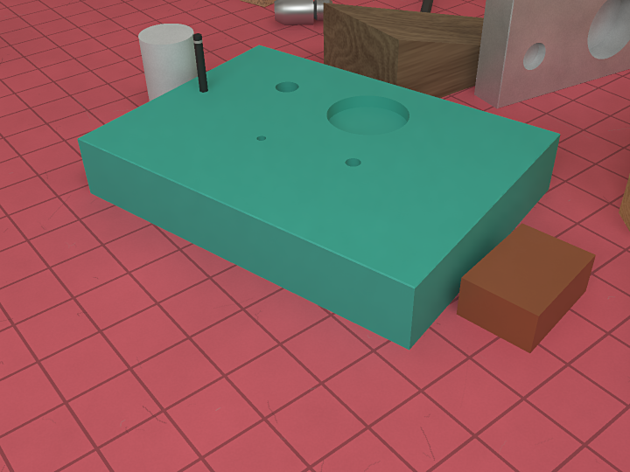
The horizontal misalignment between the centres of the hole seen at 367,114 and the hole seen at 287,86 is 5.2 centimetres.
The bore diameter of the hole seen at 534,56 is 1.6 centimetres.
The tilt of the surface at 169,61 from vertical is 0°.
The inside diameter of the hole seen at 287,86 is 1.2 centimetres.
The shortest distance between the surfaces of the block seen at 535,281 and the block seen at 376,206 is 0.5 centimetres.
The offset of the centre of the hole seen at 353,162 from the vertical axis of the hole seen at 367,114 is 4.6 centimetres.
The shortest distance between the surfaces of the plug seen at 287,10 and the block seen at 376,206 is 10.2 centimetres.
